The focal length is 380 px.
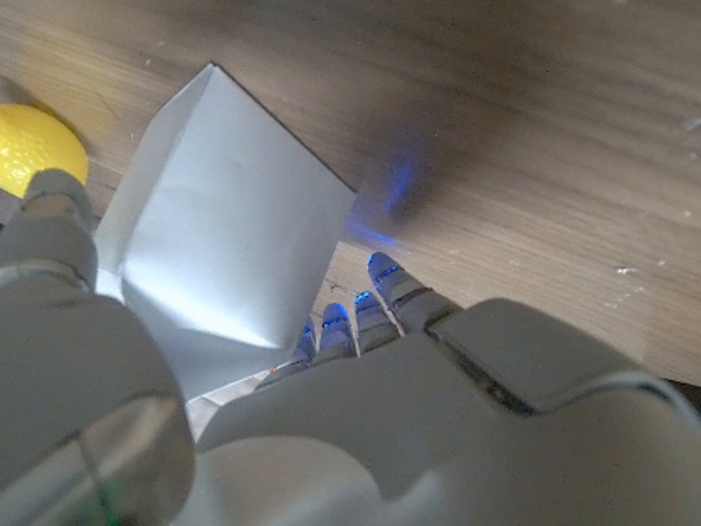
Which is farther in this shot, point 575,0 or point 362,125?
point 362,125

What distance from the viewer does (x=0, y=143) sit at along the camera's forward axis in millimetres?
205

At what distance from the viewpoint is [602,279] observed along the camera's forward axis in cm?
16.3

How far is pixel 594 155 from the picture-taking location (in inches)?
4.19

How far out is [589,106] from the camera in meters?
0.09

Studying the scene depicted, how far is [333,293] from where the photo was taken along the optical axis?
40.2 cm

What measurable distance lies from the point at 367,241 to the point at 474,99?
128mm

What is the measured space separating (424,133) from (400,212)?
0.183ft

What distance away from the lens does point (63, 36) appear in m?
0.15

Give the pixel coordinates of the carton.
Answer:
(221,215)

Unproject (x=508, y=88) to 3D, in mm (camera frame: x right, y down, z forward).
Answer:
(37, -39, 97)

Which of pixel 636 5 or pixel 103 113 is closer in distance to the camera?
pixel 636 5

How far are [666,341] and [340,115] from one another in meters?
0.18

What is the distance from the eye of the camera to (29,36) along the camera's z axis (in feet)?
0.52

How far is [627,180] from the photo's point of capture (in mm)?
111

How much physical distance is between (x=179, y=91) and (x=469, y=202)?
0.12 m

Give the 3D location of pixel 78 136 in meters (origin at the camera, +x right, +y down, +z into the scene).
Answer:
(-0.205, -0.087, 0.263)

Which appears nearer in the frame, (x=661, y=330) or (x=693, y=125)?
(x=693, y=125)
